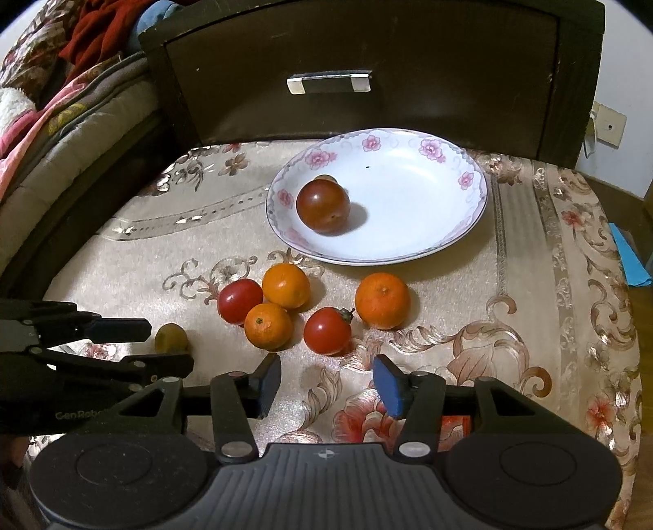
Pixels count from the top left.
[request] Depth-wise, which is further back, point x=240, y=166 or point x=389, y=191?
[reply] point x=240, y=166
[request] Depth-wise, which is further back, point x=129, y=203 or point x=180, y=240?
[reply] point x=129, y=203
[request] Depth-wise, which is further back, point x=253, y=224 or point x=262, y=154?
[reply] point x=262, y=154
